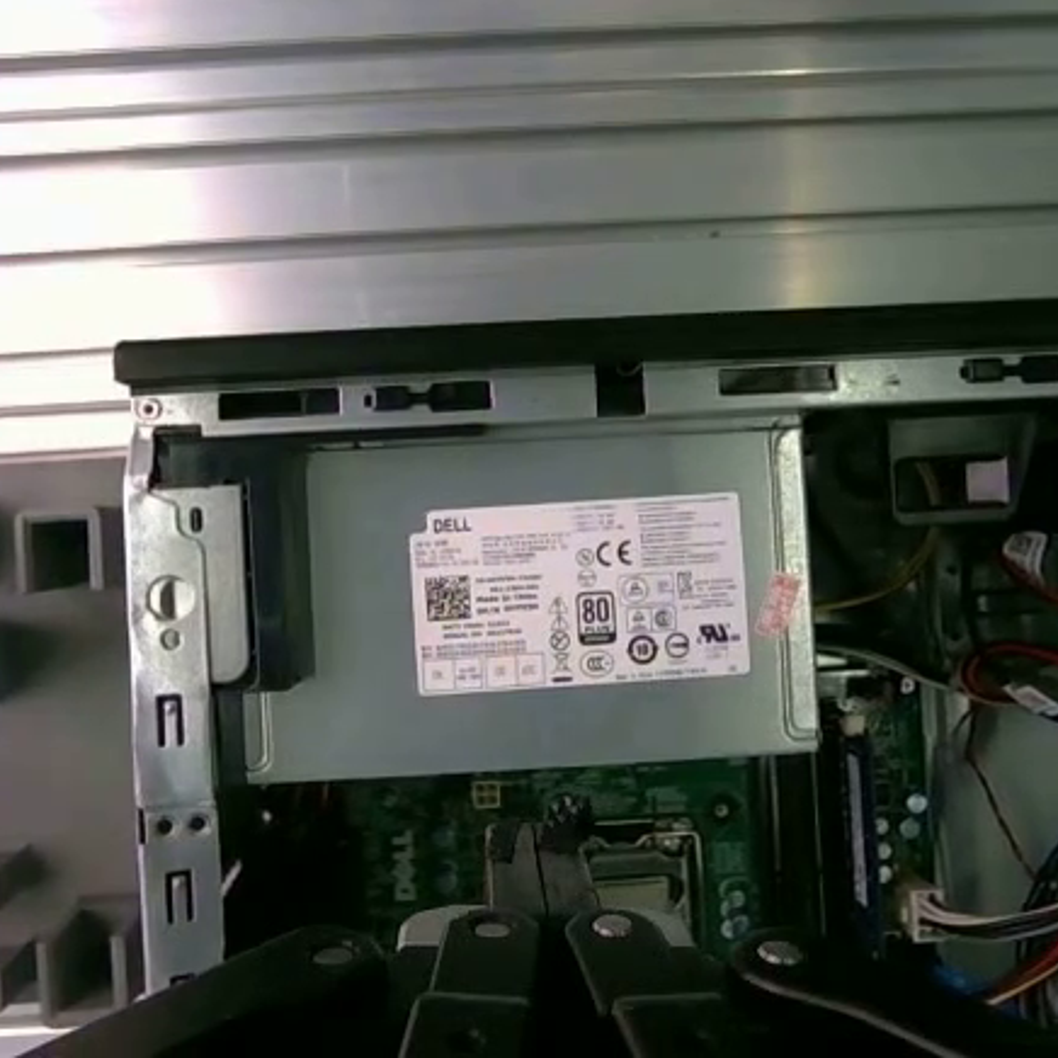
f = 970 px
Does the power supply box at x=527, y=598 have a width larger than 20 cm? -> No.
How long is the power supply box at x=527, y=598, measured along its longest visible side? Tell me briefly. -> Looks like 11.2 cm.
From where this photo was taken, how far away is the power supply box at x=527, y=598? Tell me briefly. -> 22.2 cm or so.
